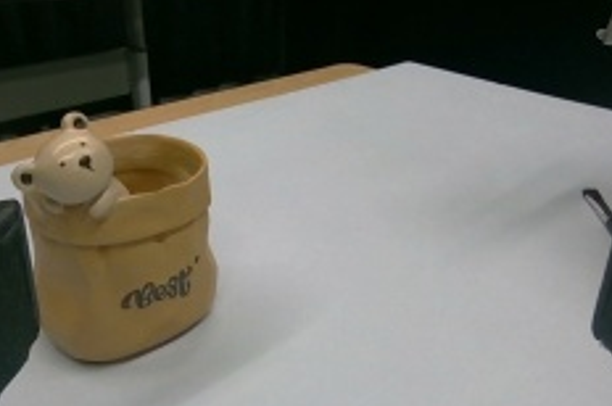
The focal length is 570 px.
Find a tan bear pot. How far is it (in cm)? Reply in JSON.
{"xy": [125, 267], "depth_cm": 23.0}
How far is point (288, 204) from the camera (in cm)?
38.9
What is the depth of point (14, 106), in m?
1.748
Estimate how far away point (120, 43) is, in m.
2.147
